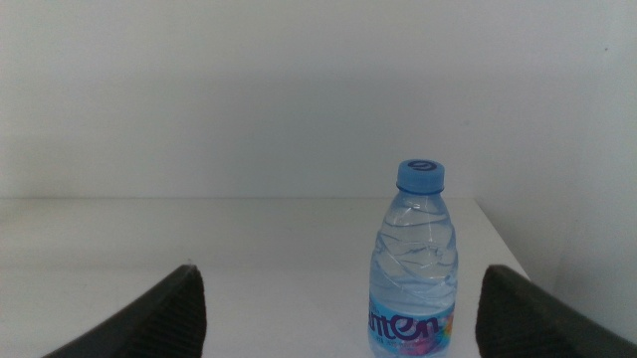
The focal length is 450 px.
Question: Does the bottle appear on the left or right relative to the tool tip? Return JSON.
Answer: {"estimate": "right"}

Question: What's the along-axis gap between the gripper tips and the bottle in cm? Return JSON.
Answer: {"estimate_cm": 16.9}

